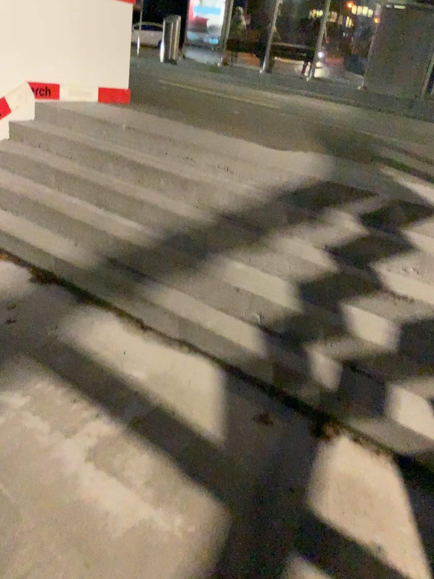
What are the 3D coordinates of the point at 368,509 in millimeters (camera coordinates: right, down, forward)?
(575, 851, 1807)

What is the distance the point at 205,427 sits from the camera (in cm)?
208

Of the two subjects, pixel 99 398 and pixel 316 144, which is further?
pixel 316 144

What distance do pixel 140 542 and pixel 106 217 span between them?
2.24 m

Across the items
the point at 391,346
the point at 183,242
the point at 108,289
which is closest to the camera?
the point at 391,346

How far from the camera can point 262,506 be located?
174 centimetres

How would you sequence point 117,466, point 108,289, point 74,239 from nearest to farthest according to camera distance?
1. point 117,466
2. point 108,289
3. point 74,239

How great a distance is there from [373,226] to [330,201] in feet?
1.16

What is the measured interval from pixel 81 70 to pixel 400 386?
4.19 metres

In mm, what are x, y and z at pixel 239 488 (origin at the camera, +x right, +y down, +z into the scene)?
(88, 774, 1805)

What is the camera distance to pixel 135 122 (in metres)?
4.25

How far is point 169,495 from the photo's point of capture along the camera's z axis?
1.73m

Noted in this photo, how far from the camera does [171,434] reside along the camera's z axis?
1.99m

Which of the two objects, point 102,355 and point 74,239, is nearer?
point 102,355

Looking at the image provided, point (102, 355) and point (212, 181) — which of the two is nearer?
point (102, 355)

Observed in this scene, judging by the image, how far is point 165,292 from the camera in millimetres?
2744

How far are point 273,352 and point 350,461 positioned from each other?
62cm

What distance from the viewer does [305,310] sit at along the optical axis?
2516mm

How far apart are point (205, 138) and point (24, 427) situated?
8.65ft

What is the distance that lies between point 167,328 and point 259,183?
1.25 m

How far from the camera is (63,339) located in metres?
2.46

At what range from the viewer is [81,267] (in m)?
3.09

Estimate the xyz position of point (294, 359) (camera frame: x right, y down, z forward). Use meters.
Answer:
(0.38, 0.37, 2.33)
